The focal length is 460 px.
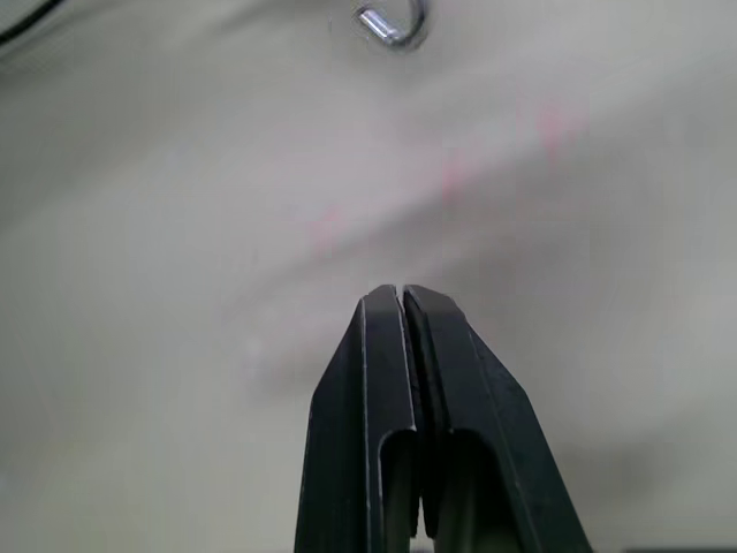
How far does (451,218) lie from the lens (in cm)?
16.9

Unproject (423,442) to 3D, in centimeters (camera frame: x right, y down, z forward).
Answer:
(0.8, 2.3, 6.2)

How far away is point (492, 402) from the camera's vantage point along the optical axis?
2.48 inches

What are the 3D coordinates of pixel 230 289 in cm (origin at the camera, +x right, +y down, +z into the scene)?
(-4.9, 0.5, 16.6)

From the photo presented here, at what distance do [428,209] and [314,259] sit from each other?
47 millimetres

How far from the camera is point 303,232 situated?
0.174m

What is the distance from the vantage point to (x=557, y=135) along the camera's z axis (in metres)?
0.182

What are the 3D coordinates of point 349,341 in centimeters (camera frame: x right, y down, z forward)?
(-0.2, 1.1, 7.5)

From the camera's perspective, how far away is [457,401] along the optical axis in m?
0.062

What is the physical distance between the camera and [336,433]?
6.1 cm

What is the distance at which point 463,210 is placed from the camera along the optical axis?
17.1 centimetres

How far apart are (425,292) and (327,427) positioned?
0.035 meters

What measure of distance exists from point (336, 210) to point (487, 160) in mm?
63

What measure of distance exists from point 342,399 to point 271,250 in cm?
11.4

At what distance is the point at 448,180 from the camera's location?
0.177 meters

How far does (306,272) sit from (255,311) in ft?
0.076

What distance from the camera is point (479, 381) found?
0.065 metres
